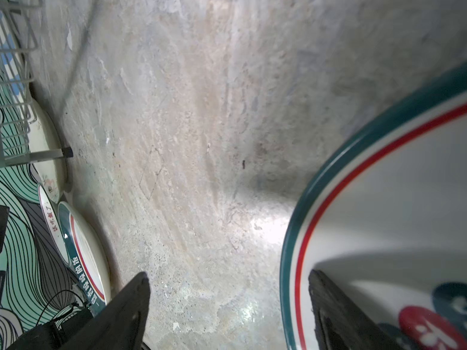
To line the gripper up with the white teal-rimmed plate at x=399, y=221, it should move 6 cm right and 4 cm up.
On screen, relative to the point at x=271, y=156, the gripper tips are lower.
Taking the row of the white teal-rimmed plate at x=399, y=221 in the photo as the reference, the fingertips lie below it.
